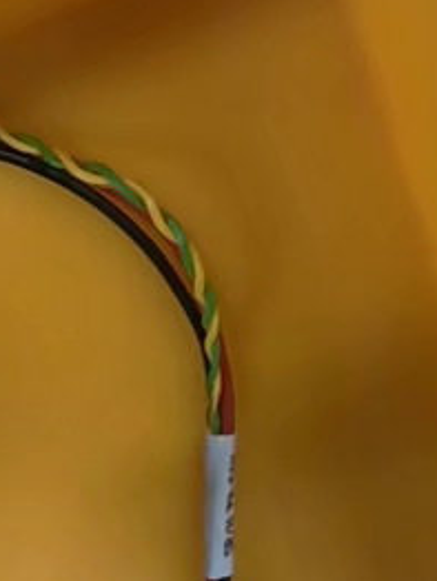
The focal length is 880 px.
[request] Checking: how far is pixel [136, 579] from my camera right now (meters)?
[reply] 0.137 m
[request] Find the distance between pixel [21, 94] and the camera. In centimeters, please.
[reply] 11.1 cm
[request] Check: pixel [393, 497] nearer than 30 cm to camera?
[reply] yes
